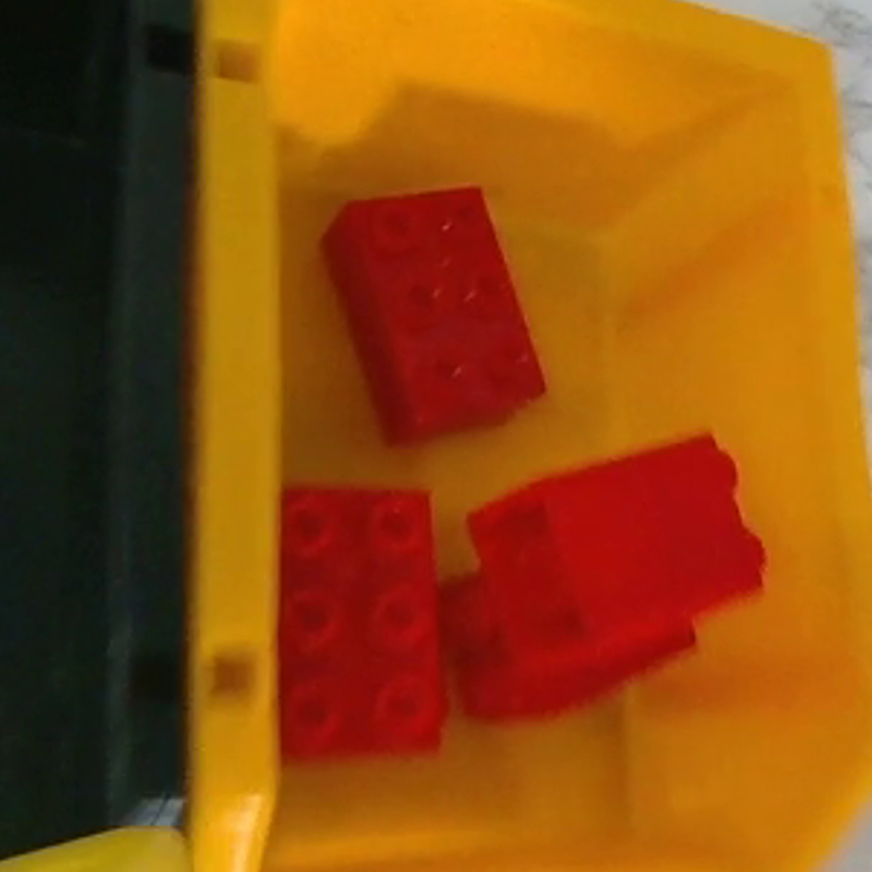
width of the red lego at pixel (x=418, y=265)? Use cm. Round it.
3
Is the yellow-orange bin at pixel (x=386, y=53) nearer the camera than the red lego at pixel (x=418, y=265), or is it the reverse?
yellow-orange bin
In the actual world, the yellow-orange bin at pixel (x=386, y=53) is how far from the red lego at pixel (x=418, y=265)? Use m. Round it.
0.04
